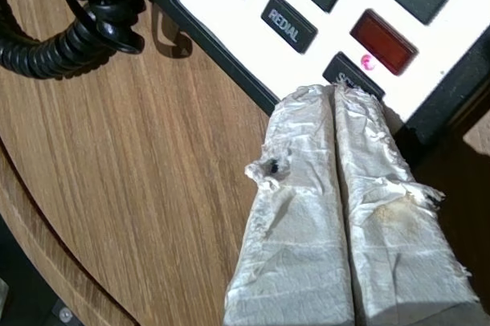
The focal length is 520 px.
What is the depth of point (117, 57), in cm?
20.2
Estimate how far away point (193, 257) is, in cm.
20.1
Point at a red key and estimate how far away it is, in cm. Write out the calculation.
Pixel: (383, 40)
Edges: (359, 20), (408, 65)
Size in pixels = √((408 - 359)² + (65 - 20)²) = 67 px
Physical size ≈ 1.5 cm
Depth = focal length × physical size / size in pixels = 520 × 1.5 / 67 = 11.6 cm
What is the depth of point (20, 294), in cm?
45.0
